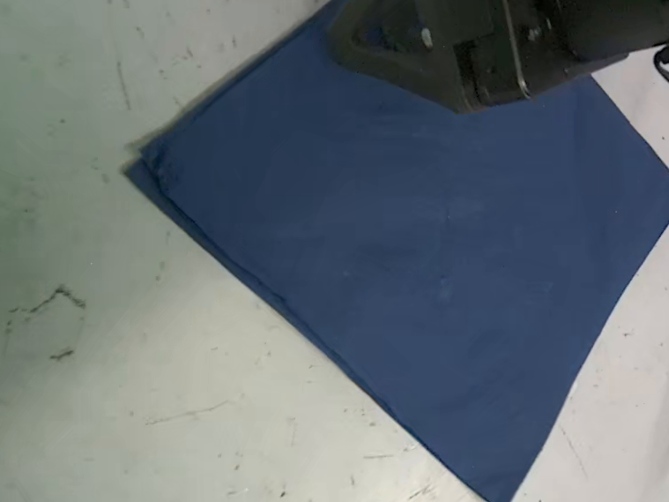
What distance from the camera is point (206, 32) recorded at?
25.9cm

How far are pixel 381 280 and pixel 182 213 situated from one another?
0.258 feet

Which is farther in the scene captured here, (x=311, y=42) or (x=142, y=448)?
(x=311, y=42)

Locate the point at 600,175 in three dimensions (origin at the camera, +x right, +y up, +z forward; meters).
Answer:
(0.146, 0.040, 0.305)

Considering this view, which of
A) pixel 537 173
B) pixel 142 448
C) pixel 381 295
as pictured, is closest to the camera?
pixel 142 448

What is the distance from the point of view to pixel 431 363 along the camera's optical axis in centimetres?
26.1

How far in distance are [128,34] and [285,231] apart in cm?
8.6

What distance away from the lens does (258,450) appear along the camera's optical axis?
242mm

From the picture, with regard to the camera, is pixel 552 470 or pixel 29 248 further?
pixel 552 470

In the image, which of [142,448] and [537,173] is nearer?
[142,448]

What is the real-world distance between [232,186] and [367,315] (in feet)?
0.230

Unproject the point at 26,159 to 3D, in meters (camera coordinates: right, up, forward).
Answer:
(-0.096, 0.028, 0.238)

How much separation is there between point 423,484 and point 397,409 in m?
0.033

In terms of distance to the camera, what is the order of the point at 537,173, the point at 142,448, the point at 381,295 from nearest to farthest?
the point at 142,448, the point at 381,295, the point at 537,173

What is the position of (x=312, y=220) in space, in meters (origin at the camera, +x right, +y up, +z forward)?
(-0.006, 0.012, 0.257)

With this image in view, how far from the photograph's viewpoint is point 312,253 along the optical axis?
25.4 cm

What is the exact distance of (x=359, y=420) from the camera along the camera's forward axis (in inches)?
9.97

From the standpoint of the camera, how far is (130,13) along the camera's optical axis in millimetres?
253

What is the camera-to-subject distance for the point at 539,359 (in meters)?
0.276

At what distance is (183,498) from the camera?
0.234 metres

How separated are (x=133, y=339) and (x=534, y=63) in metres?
0.164

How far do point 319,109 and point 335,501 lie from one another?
5.89 inches

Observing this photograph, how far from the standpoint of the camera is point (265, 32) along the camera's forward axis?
26.6 cm
